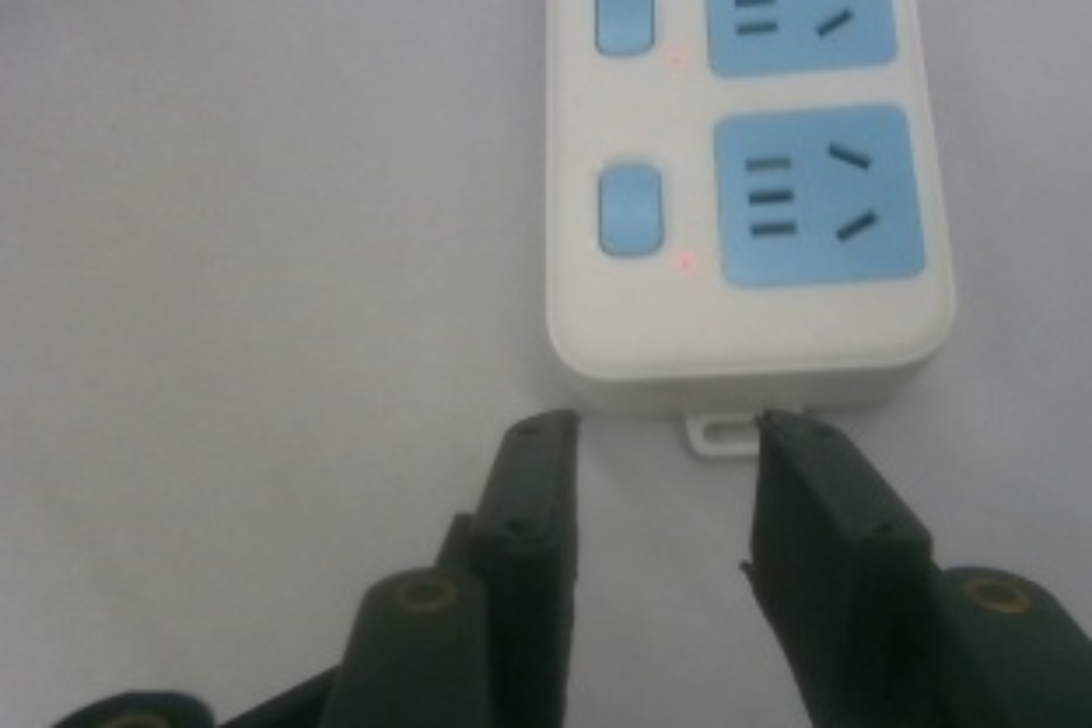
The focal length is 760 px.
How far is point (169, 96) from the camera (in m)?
0.194
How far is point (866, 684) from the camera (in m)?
0.074
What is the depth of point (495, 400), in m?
0.164
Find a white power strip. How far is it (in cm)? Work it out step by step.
Location: (747, 253)
Edges: (551, 227), (943, 227)
Size in pixels = 943 - 551 = 392 px
Actual size ≈ 6.9 cm
Depth = focal length * actual size / size in pixels = 760 * 6.9 / 392 = 13.4 cm
